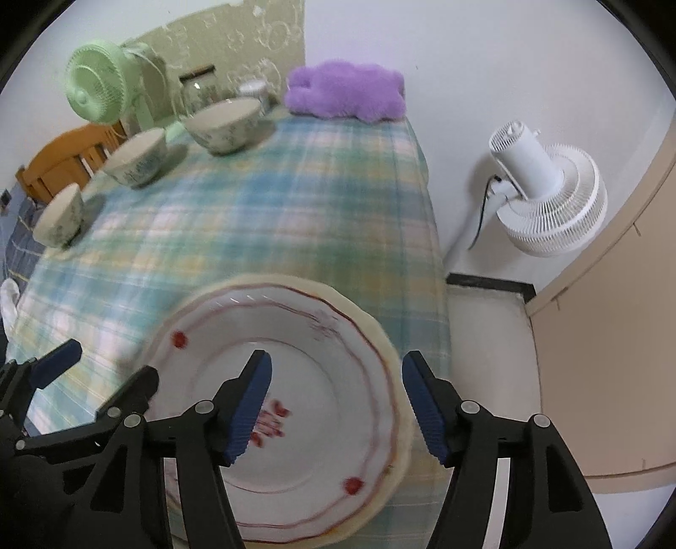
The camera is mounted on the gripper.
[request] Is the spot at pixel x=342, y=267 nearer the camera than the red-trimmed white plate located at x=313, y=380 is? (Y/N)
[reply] N.
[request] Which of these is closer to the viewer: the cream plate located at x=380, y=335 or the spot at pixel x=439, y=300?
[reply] The cream plate located at x=380, y=335.
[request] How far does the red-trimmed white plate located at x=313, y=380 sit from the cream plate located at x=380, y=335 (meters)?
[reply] 0.055 m.
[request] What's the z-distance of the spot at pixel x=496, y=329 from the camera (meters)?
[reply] 0.986 m.
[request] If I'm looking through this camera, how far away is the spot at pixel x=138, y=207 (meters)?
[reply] 0.300 m.
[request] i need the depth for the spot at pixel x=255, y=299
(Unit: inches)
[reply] 7.0 in.
